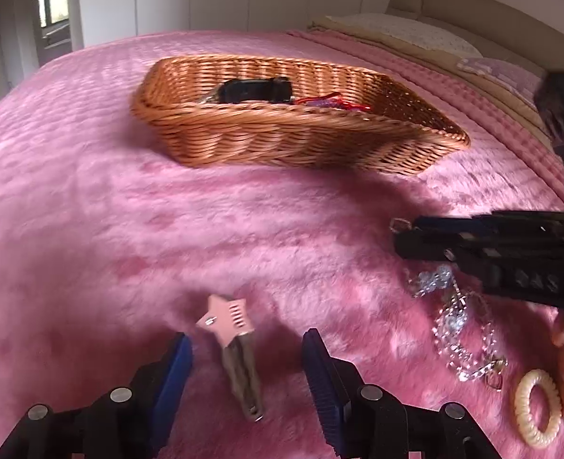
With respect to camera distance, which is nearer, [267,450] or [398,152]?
[267,450]

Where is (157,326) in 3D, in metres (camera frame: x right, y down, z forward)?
(-0.056, 0.043, 0.118)

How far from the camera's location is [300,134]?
201 millimetres

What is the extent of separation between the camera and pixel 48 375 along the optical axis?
86mm

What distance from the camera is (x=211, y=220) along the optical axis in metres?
0.175

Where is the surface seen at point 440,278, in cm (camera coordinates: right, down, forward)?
(9.8, 2.6, 15.8)

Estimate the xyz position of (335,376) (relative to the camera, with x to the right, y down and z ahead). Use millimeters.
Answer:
(18, 46, 84)

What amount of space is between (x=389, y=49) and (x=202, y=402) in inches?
51.78

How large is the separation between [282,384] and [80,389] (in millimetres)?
88

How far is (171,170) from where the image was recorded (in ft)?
0.684

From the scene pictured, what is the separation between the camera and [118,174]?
198mm

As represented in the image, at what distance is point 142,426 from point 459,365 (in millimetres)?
155

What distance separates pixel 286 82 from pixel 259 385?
0.735 ft

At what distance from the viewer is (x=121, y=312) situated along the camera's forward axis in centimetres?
11.9

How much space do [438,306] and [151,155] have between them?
239 mm

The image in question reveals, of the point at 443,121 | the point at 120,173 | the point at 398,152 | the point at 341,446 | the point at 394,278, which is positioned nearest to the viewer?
the point at 341,446

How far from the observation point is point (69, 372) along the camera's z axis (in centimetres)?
9.1

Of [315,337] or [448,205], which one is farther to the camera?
[448,205]

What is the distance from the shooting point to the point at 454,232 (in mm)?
143

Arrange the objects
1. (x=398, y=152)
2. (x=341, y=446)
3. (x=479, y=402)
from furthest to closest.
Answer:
(x=398, y=152), (x=479, y=402), (x=341, y=446)

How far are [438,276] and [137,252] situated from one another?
0.178 m

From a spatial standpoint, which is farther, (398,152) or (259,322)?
(398,152)

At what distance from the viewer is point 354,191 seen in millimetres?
224
